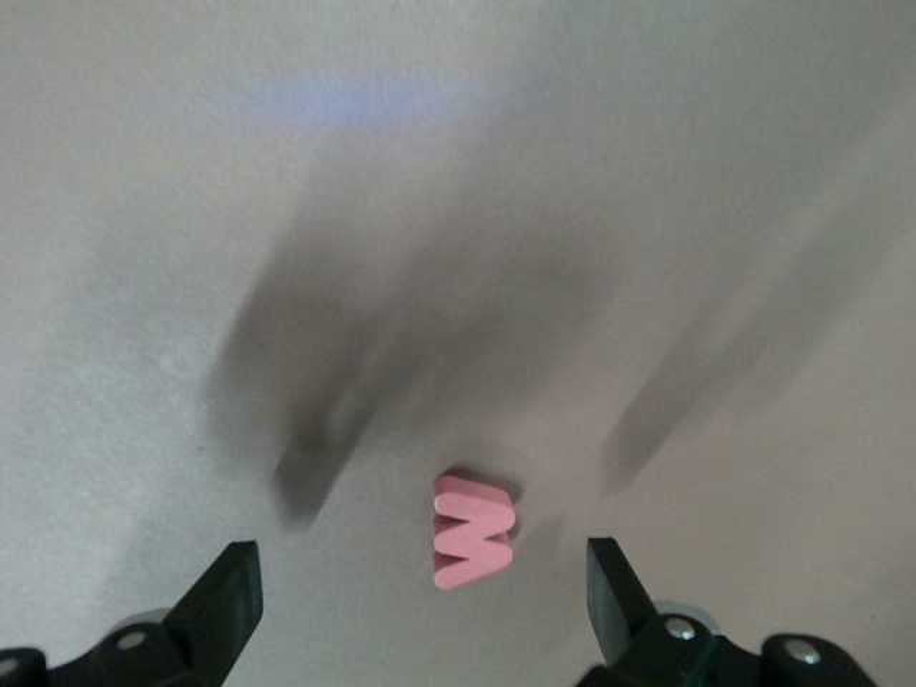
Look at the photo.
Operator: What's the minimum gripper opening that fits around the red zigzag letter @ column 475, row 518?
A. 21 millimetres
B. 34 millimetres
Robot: A
